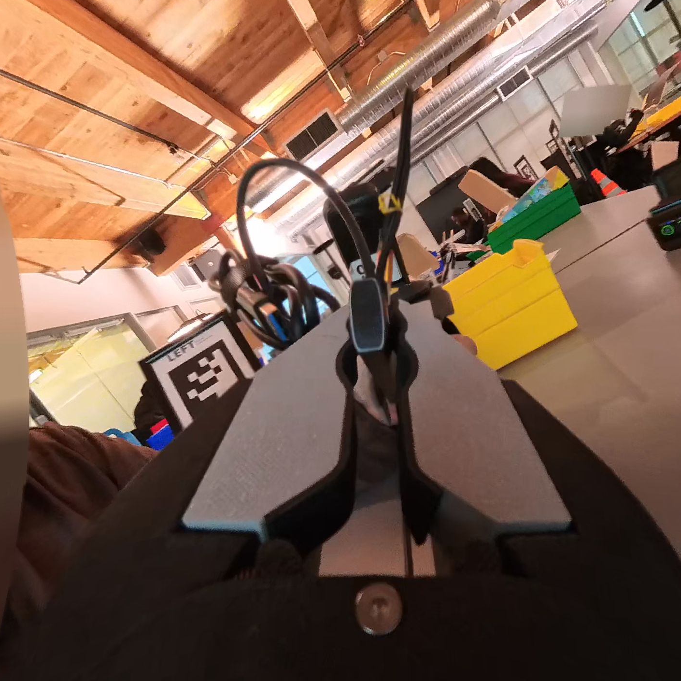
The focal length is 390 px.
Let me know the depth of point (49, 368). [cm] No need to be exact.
Approximately 429 cm.

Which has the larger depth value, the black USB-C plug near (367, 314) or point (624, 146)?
Point (624, 146).

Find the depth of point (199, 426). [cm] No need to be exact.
Approximately 8 cm.

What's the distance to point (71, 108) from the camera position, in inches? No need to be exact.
Approximately 131 in.

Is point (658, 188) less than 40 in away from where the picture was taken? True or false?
True.

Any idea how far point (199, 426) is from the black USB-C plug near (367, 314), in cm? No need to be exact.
Approximately 5 cm.

